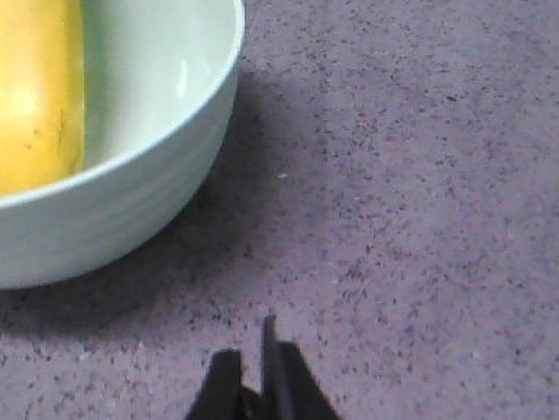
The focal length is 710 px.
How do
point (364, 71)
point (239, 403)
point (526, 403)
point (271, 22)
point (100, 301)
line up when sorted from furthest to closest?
point (271, 22), point (364, 71), point (100, 301), point (526, 403), point (239, 403)

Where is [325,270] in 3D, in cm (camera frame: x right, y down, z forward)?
(2.0, 2.6, 31.4)

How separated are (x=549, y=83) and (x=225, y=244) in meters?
0.20

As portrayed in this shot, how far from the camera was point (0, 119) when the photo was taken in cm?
30.8

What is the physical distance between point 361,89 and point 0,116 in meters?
0.19

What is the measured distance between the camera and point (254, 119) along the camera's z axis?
383 millimetres

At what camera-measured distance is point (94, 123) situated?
362 millimetres

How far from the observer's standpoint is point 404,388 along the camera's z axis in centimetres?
27.5

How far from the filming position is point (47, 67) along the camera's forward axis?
0.31 metres

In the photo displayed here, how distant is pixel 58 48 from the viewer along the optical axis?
1.025ft

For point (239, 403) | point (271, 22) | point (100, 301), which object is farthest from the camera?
point (271, 22)

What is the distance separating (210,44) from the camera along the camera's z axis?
1.045 ft

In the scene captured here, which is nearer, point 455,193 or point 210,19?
point 210,19

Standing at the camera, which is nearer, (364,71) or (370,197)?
(370,197)

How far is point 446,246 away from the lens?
12.65 inches

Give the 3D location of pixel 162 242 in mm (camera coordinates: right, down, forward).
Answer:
(-54, 15, 325)

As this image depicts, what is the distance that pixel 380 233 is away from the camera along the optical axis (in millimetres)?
327

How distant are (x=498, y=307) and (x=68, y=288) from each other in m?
0.18

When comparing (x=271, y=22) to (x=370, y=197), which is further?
(x=271, y=22)

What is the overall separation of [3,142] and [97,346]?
0.10 metres

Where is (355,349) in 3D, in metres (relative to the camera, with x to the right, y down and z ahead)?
(0.030, 0.056, 0.287)

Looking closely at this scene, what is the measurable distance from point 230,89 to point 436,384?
0.14 metres
